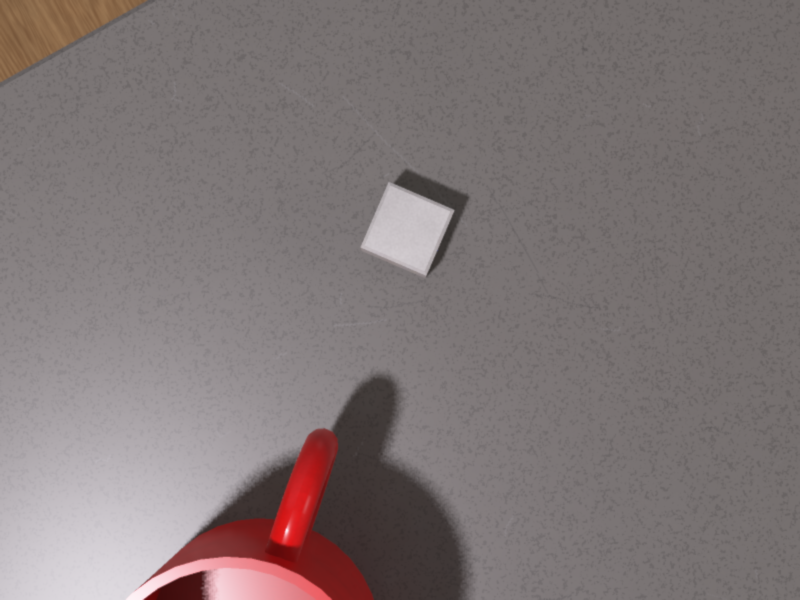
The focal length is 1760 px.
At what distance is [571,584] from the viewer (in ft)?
1.946

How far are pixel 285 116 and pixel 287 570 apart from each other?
17.8 centimetres

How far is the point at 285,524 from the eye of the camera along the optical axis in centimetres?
49.8

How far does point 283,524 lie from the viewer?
0.498 m

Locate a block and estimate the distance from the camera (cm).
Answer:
[407, 230], 57.3 cm

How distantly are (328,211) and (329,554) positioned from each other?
0.117m

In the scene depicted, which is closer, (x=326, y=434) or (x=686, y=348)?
(x=326, y=434)

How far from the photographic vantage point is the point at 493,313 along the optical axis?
1.955ft

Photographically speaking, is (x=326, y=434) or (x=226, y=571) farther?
(x=226, y=571)

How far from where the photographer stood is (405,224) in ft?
1.881

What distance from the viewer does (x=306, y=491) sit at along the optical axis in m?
0.500

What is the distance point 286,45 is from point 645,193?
0.132m

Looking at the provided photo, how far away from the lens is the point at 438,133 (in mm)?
597

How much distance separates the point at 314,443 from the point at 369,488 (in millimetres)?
83

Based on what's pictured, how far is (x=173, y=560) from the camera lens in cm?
52.0

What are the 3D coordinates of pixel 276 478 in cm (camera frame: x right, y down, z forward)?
(-4.2, 6.0, 59.4)

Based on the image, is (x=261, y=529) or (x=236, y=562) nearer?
(x=236, y=562)

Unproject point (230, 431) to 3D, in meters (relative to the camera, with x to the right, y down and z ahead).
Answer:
(-0.057, 0.044, 0.595)
